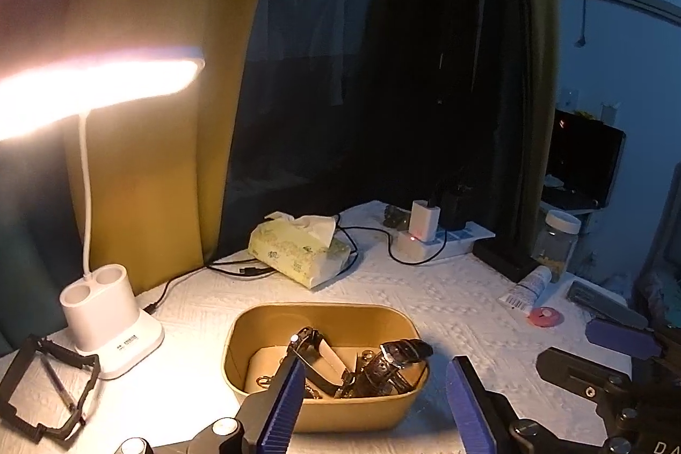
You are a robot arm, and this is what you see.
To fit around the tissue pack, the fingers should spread 8.7 centimeters.
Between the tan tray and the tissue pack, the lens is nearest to the tan tray.
